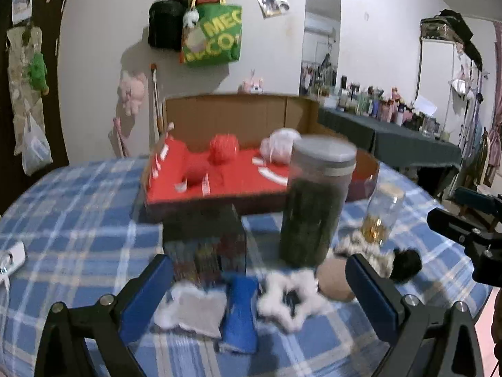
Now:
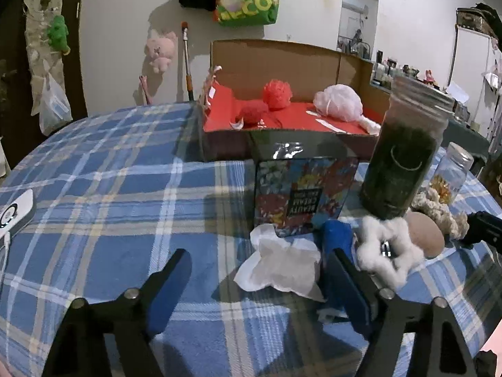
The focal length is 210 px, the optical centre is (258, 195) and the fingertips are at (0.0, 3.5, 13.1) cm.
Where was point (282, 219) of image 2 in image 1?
[196, 277]
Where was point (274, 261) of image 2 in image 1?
[183, 308]
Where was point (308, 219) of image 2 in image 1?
[219, 275]
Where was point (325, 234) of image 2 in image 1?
[231, 287]
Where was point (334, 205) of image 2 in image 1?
[238, 264]
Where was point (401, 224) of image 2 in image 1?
[304, 275]
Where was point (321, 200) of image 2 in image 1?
[223, 263]
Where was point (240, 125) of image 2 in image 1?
[184, 186]
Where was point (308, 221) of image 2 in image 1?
[219, 277]
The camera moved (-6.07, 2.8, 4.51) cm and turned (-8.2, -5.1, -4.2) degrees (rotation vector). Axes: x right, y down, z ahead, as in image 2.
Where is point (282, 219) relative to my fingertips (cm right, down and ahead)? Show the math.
Same point in image 1: (196, 277)
Lens distortion: too large to triangulate
Depth by eye ≈ 14.0 cm
Right of the camera = (x - centre x) · depth / focal length = (282 - 258) · 14.0 / 210 = 1.6 cm
Down from the camera = (y - centre y) · depth / focal length = (219 - 195) · 14.0 / 210 = 1.6 cm
Offset = (right, down, depth) - fingertips = (1.6, 1.6, 14.0) - (0.0, 3.5, 13.1) = (1.6, -1.9, 0.9) cm
Is that point where the fingertips would close? maybe
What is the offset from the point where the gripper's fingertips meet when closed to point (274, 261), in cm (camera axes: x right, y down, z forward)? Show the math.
Same point in image 1: (183, 308)
Lens distortion: too large to triangulate
Depth by eye ≈ 12.2 cm
Right of the camera = (x - centre x) · depth / focal length = (274 - 258) · 12.2 / 210 = 0.9 cm
Down from the camera = (y - centre y) · depth / focal length = (261 - 195) · 12.2 / 210 = 3.8 cm
Offset = (right, down, depth) - fingertips = (0.9, 3.8, 12.2) - (0.0, 3.5, 13.1) = (0.9, 0.3, -0.9) cm
Is that point where the fingertips would close? yes
